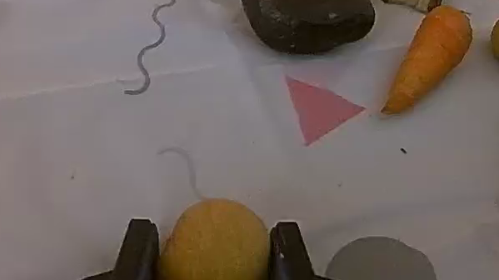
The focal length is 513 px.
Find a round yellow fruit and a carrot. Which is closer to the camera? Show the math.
Round yellow fruit: pixel (212, 261), depth ≈ 10.2 cm
Carrot: pixel (430, 57), depth ≈ 16.1 cm
Depths: 10.2 < 16.1
Closer: round yellow fruit
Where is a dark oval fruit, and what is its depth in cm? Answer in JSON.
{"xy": [303, 2], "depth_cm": 16.6}
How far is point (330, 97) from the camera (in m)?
0.161
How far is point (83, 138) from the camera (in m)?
0.144
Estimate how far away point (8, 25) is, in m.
0.178
